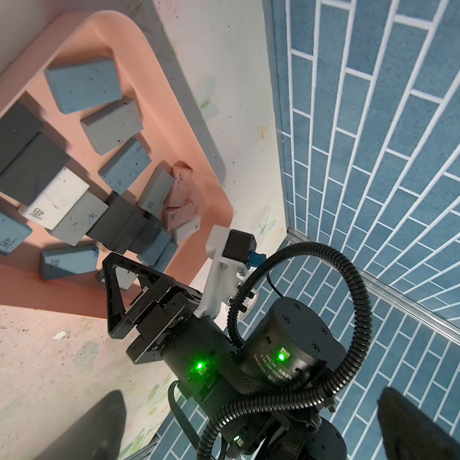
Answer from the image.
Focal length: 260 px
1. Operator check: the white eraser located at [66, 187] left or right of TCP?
I'm going with left.
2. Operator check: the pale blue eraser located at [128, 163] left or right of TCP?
I'm going with left.
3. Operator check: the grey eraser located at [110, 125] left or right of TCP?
I'm going with left.
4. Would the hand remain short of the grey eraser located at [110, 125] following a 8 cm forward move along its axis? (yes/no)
Yes
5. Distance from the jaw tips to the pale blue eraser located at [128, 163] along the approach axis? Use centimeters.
Still 18 cm.
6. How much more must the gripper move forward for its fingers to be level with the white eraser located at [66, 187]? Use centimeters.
It's 13 cm.
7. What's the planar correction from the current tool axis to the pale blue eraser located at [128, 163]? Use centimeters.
You'd move 11 cm to the left and 5 cm up.
